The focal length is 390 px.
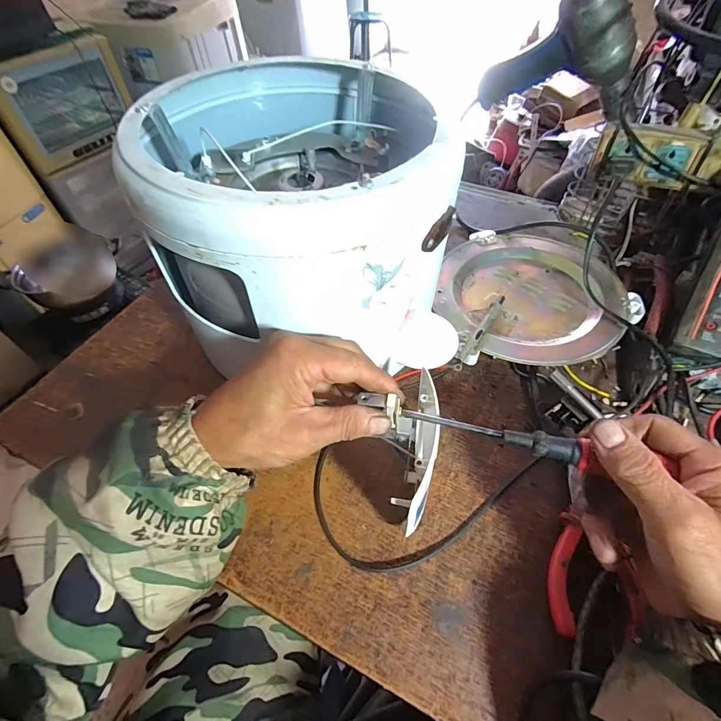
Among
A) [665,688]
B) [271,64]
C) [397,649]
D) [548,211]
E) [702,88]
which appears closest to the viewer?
[665,688]

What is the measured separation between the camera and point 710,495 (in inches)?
8.13

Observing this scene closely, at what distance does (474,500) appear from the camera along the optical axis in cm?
32.4

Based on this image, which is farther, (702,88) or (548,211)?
(548,211)

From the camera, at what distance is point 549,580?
0.283 meters

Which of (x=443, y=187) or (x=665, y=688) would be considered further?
(x=443, y=187)

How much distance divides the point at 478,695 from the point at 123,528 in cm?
24.4

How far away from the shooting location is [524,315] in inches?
16.96

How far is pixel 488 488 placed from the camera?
32.9cm

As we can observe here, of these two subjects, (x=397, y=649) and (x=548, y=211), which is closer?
(x=397, y=649)

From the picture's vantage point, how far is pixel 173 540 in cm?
22.6

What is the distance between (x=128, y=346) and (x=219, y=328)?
0.546 ft

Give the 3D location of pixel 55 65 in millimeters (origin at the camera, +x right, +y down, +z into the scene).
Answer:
(-936, -905, 1194)

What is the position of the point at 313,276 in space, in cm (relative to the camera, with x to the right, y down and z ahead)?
(-3.0, -5.4, 25.0)

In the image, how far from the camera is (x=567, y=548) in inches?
11.40

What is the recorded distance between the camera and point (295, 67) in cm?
36.6

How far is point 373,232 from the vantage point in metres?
0.238

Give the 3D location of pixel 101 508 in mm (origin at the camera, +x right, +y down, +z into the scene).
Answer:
(-141, 81, 213)

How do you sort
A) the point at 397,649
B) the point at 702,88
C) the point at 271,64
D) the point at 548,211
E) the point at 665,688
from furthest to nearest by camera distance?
1. the point at 548,211
2. the point at 702,88
3. the point at 271,64
4. the point at 397,649
5. the point at 665,688

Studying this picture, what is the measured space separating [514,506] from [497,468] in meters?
0.034

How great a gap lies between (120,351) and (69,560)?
0.743ft

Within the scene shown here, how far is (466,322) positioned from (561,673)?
11.74 inches

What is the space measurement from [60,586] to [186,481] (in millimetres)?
101
